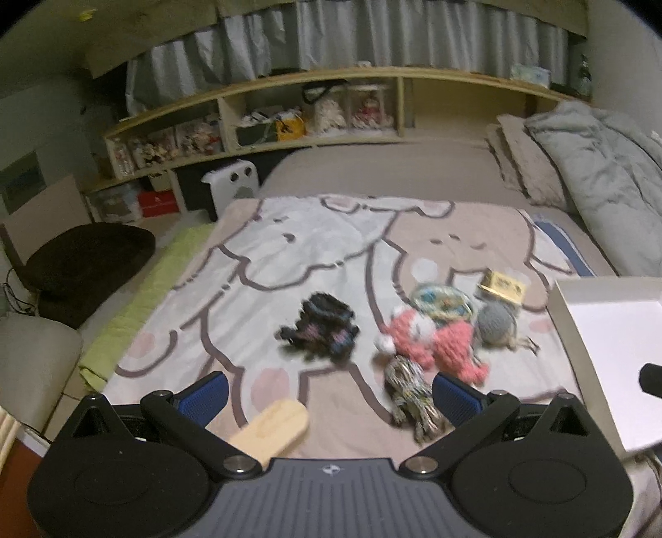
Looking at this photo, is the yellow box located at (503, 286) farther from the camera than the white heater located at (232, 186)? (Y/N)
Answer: N
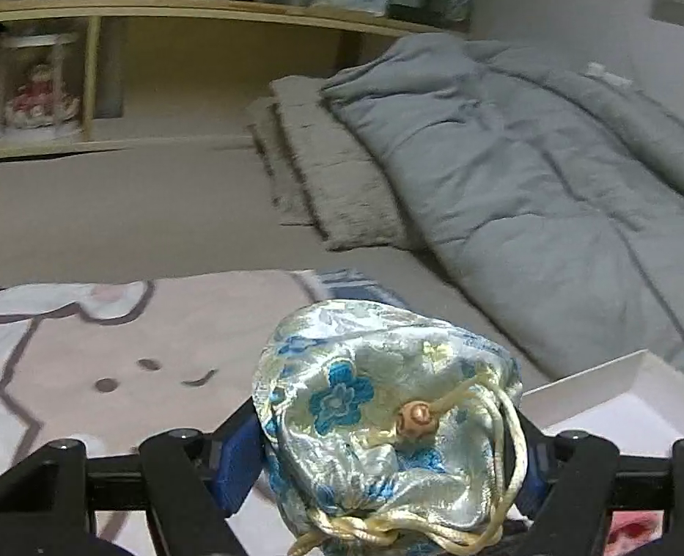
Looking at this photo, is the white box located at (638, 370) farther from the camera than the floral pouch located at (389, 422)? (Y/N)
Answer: Y
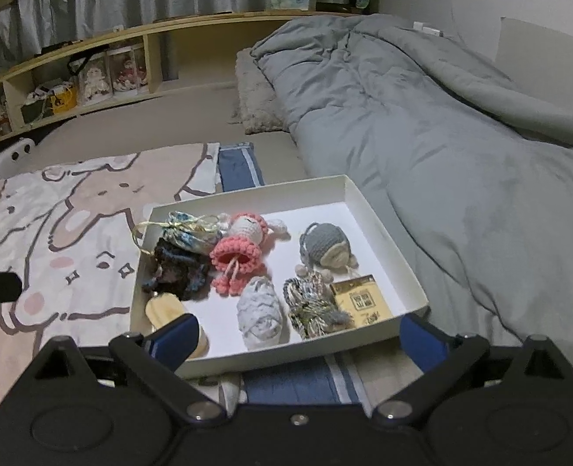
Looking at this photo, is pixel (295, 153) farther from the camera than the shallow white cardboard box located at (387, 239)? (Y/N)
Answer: Y
